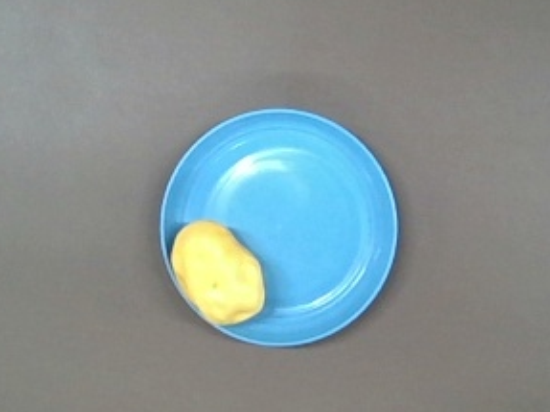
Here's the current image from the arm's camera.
How far back from the lens is the potato at (219, 273)?
(A) 28.9 cm
(B) 59.5 cm
(B)
how far apart the potato at (219, 273) and the spot at pixel (261, 363)
(A) 24.0 cm
(B) 10.7 cm
(C) 16.0 cm
(D) 36.1 cm
(B)
Any idea how far the spot at pixel (255, 384) is from the spot at pixel (50, 52)?
(A) 16.2 cm
(B) 7.6 cm
(C) 34.6 cm
(C)
